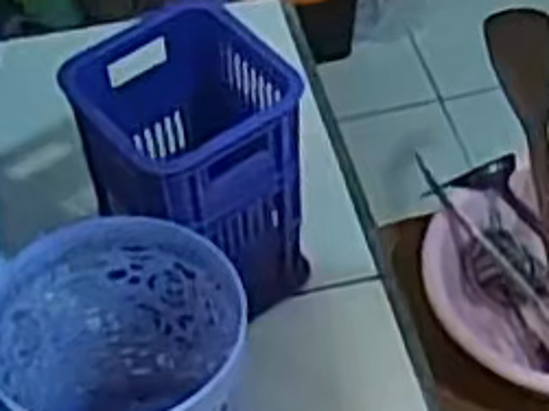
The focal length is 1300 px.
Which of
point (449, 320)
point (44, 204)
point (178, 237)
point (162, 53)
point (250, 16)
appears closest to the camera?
point (178, 237)

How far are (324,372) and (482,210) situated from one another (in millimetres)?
490

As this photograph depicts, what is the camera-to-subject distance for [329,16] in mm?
2094

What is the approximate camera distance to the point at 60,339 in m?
0.70

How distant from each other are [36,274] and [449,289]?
0.61 meters

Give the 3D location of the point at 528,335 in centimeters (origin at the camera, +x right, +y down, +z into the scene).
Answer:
(23.5, 12.1, 118.7)

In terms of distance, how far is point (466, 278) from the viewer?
3.991 feet

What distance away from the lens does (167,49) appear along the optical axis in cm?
73.8

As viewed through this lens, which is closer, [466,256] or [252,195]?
[252,195]

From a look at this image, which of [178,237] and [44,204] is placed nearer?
[178,237]

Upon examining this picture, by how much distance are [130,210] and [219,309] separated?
0.221ft

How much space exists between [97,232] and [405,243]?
65.7cm

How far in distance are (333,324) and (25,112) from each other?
27.6 centimetres

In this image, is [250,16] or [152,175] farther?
[250,16]

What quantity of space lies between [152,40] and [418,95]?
56.58 inches

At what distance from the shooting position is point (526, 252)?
1.24m

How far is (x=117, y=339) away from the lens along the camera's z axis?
0.72m

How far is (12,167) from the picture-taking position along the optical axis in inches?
35.11

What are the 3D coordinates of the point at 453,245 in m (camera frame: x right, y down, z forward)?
(0.169, 0.038, 1.221)

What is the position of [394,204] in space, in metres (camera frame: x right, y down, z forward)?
(0.193, -0.002, 2.090)

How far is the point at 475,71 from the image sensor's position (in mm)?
2158

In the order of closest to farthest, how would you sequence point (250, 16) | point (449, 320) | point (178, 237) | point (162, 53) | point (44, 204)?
point (178, 237) → point (162, 53) → point (44, 204) → point (250, 16) → point (449, 320)

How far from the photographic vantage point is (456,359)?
3.807ft
